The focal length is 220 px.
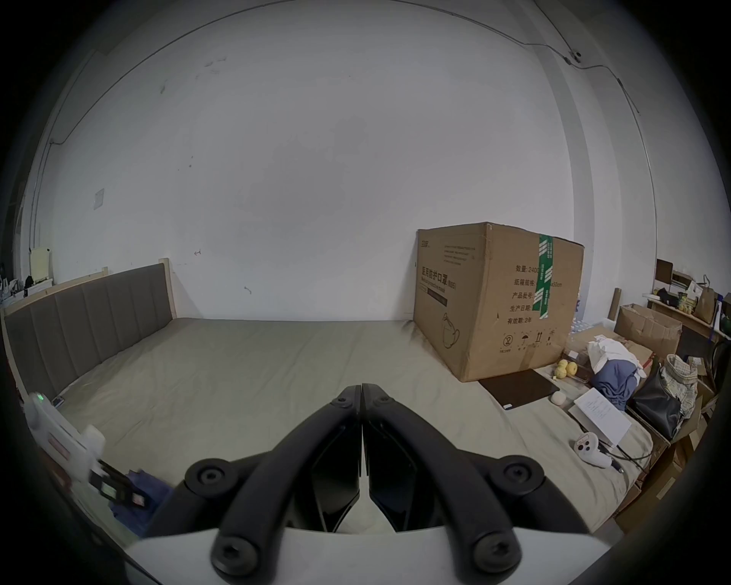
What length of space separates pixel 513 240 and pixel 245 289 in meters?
1.228

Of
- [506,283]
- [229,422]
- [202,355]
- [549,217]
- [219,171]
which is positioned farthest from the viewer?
[549,217]

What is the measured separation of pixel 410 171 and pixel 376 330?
84.4cm

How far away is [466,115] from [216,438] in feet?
5.925

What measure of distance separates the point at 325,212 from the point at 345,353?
2.263ft

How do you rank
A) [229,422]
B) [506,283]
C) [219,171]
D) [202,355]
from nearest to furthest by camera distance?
[229,422] < [506,283] < [202,355] < [219,171]

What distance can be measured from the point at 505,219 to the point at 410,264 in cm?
68.7

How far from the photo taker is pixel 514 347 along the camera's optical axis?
60.3 centimetres

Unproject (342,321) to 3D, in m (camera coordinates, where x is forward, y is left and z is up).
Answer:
(1.129, 0.120, -0.150)

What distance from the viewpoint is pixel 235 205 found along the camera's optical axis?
3.177 feet

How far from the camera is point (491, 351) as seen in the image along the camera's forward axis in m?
0.598

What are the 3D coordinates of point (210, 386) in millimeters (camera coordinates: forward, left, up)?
(516, 478, -289)

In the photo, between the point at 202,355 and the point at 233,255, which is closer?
the point at 202,355

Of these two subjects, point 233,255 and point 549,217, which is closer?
point 233,255

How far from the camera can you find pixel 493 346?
59.4cm

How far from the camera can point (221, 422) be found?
39.6cm

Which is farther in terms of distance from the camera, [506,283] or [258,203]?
[258,203]

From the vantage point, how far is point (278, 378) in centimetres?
61.6

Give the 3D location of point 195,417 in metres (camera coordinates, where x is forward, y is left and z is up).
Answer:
(0.382, 0.442, -0.323)

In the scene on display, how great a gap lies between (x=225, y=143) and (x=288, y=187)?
0.521m

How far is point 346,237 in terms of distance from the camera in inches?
42.29

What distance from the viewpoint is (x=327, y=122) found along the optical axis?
0.910m

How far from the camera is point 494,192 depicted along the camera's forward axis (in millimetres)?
1064
